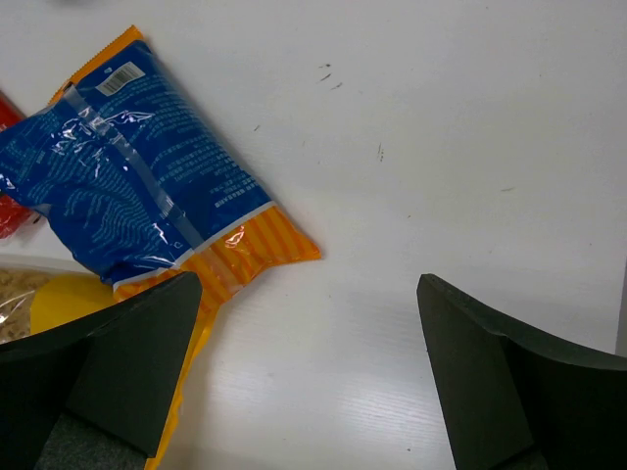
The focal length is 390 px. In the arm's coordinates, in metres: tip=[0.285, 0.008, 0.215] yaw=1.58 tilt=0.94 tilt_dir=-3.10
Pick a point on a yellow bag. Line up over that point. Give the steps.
Yellow bag: pixel (59, 305)
Spot straight below the gripper: (327, 269)
Offset right in the image ~ -0.227 m
Offset up in the image ~ -0.030 m
Image right, in the arm's axes = (cos(yaw), sin(yaw)) = (cos(1.58), sin(1.58)) = (-0.009, 1.000)
Image up, in the arm's axes = (-sin(yaw), cos(yaw)) = (-1.000, -0.009)
Move = offset right * image right + offset up * image up = -0.227 * (-0.009, 1.000) + (-0.030) * (-1.000, -0.009) = (0.032, -0.227) m
Goal = tip + move = (0.285, 0.008) + (0.032, -0.227) = (0.317, -0.219) m
Length of the move = sqrt(0.032**2 + (-0.227)**2) = 0.229 m
Lined up to begin with (within 0.02 m)? 0.229 >= 0.02, so no
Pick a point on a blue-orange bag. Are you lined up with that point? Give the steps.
Blue-orange bag: pixel (126, 186)
Spot straight below the gripper: (327, 269)
Offset right in the image ~ -0.158 m
Offset up in the image ~ 0.067 m
Image right, in the arm's axes = (cos(yaw), sin(yaw)) = (cos(1.58), sin(1.58)) = (-0.009, 1.000)
Image up, in the arm's axes = (-sin(yaw), cos(yaw)) = (-1.000, -0.009)
Move = offset right * image right + offset up * image up = -0.158 * (-0.009, 1.000) + 0.067 * (-1.000, -0.009) = (-0.066, -0.159) m
Goal = tip + move = (0.285, 0.008) + (-0.066, -0.159) = (0.219, -0.151) m
Length of the move = sqrt((-0.066)**2 + (-0.159)**2) = 0.172 m
Lined up (within 0.02 m)? 0.172 >= 0.02, so no
